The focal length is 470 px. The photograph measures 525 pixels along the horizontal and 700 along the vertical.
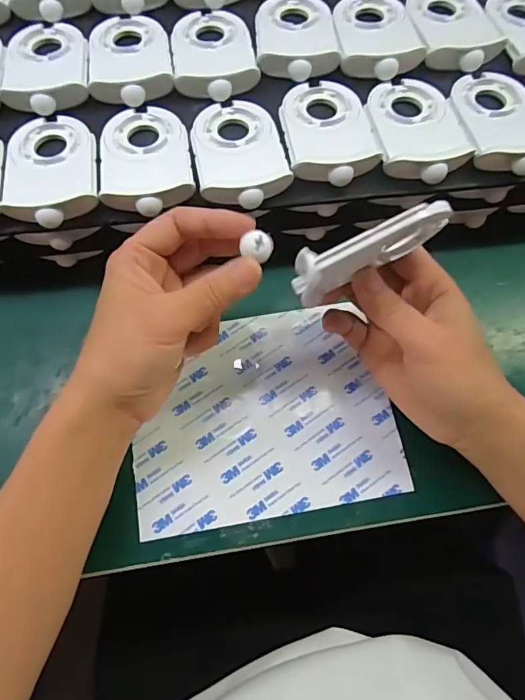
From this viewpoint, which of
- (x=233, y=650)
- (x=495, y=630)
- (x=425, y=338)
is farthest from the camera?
(x=233, y=650)

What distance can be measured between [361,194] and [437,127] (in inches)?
2.59

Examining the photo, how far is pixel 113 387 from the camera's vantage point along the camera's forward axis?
9.13 inches

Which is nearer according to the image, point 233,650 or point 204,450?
point 204,450

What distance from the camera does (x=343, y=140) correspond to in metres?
0.311

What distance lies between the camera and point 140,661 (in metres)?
0.545

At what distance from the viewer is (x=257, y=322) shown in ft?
1.112

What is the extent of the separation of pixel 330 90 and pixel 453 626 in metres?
0.537

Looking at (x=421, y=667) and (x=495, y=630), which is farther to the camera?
(x=495, y=630)

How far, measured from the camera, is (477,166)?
31.5cm

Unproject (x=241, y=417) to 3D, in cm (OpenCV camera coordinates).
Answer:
(-1.4, 4.6, 31.6)

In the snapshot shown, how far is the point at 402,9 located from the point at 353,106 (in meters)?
0.106

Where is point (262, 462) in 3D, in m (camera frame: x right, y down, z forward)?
(0.000, 0.073, 0.305)

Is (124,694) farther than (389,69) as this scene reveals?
Yes

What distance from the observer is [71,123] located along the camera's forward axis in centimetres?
31.7

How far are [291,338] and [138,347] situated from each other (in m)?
0.133

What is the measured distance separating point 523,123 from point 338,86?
126mm

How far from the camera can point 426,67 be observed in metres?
0.344

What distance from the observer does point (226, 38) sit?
34.4cm

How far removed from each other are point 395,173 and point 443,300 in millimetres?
97

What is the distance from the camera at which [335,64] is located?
33.5 cm

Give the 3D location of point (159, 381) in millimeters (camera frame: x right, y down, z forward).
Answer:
(-53, 16, 241)

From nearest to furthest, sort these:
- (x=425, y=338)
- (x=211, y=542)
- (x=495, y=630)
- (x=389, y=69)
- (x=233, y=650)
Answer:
(x=425, y=338) < (x=211, y=542) < (x=389, y=69) < (x=495, y=630) < (x=233, y=650)
